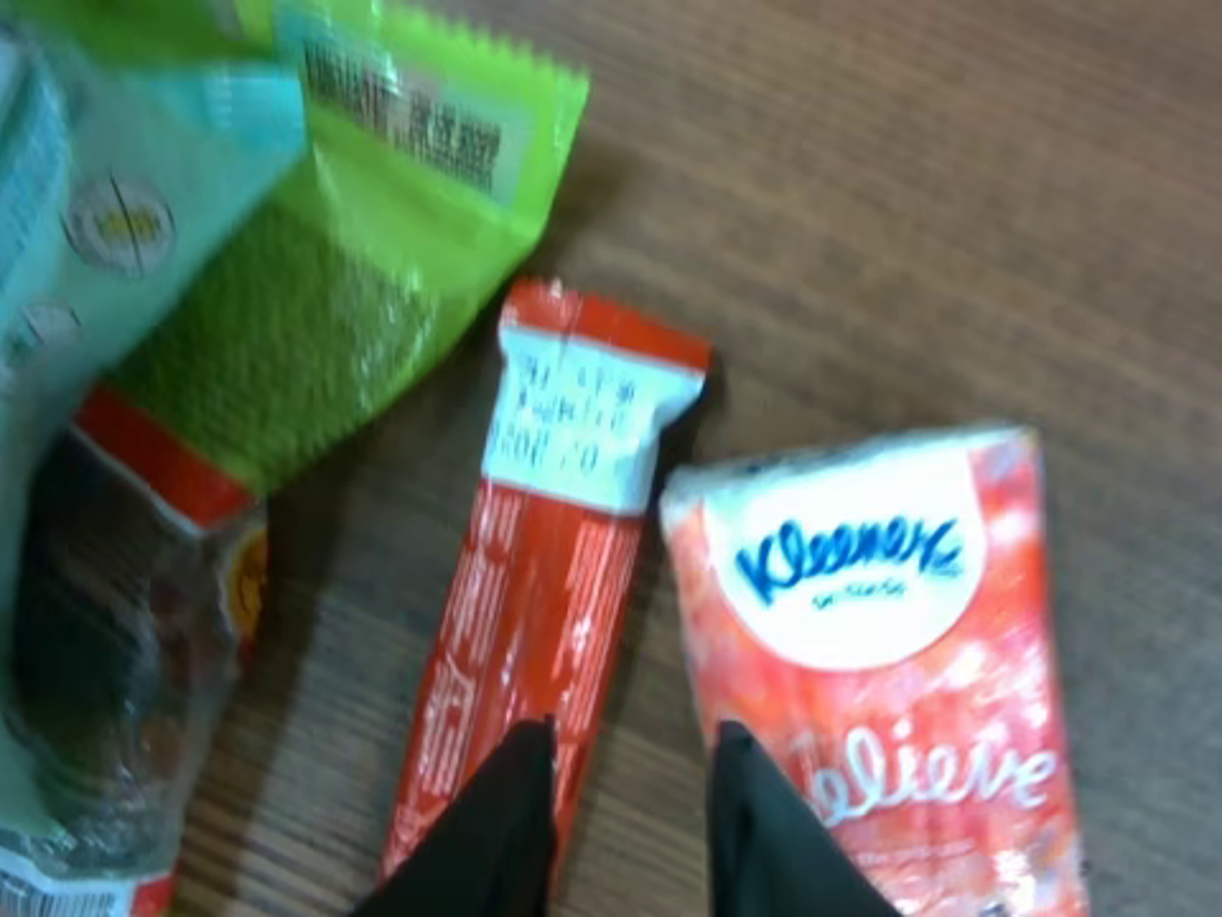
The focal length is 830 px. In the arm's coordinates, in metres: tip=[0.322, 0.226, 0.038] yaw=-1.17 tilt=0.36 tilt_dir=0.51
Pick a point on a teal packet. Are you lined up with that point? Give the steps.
Teal packet: pixel (82, 169)
Going straight down, the gripper lands at: (642, 637)
Gap right in the image ≈ -0.068 m
Gap up in the image ≈ 0.069 m
Image right, in the arm's axes = (cos(yaw), sin(yaw)) = (cos(-1.17), sin(-1.17)) = (0.390, -0.921)
Image up, in the arm's axes = (-sin(yaw), cos(yaw)) = (0.921, 0.390)
Move = gap right × image right + gap up × image up = -0.068 × (0.390, -0.921) + 0.069 × (0.921, 0.390) = (0.037, 0.090) m
New position = tip + move = (0.322, 0.226) + (0.037, 0.090) = (0.359, 0.316) m
Length of the move = √(0.037² + 0.090²) = 0.097 m
Lined up (within 0.02 m)? 0.097 ≥ 0.02, so no
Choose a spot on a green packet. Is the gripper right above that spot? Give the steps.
Green packet: pixel (337, 301)
Going straight down, the gripper lands at: (642, 637)
Gap right in the image ≈ -0.047 m
Gap up in the image ≈ 0.056 m
Image right, in the arm's axes = (cos(yaw), sin(yaw)) = (cos(-1.17), sin(-1.17)) = (0.390, -0.921)
Image up, in the arm's axes = (-sin(yaw), cos(yaw)) = (0.921, 0.390)
Move = gap right × image right + gap up × image up = -0.047 × (0.390, -0.921) + 0.056 × (0.921, 0.390) = (0.033, 0.065) m
New position = tip + move = (0.322, 0.226) + (0.033, 0.065) = (0.355, 0.291) m
Length of the move = √(0.033² + 0.065²) = 0.073 m
Lined up (within 0.02 m)? 0.073 ≥ 0.02, so no
